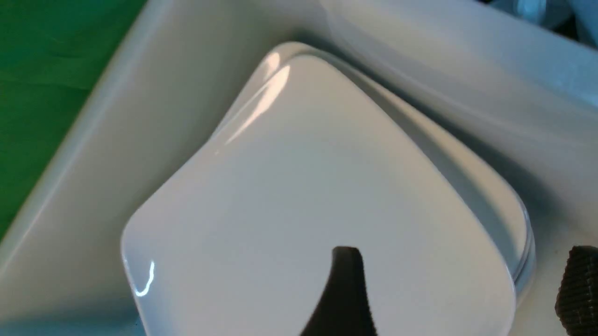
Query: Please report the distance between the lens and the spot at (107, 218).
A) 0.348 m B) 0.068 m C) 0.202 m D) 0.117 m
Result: A
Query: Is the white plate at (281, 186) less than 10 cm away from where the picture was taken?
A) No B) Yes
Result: A
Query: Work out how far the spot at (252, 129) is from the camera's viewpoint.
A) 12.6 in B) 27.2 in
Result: A
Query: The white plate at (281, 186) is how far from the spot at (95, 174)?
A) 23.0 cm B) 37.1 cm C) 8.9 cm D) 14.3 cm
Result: D
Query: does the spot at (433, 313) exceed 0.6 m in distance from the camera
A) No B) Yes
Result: A
